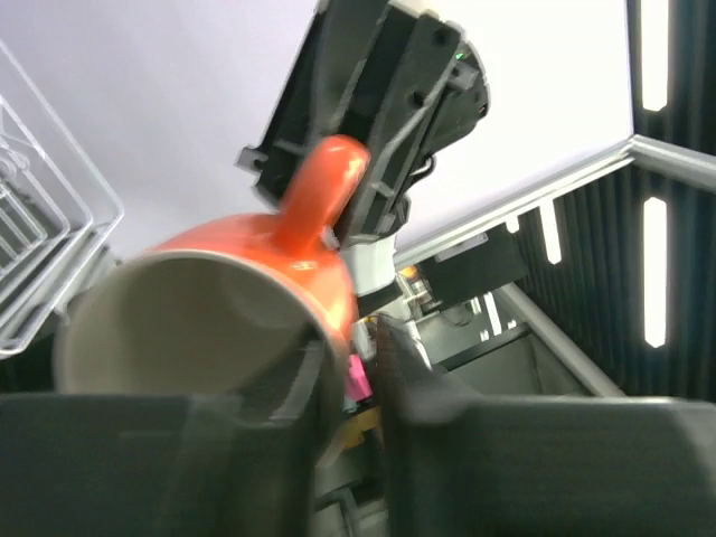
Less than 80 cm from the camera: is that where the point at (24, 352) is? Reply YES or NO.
YES
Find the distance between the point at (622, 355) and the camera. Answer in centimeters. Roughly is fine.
369 cm
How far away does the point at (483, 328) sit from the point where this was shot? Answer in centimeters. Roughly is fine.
513 cm
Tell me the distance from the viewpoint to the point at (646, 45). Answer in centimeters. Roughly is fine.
206 cm
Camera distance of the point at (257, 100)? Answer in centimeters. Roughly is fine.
63 cm
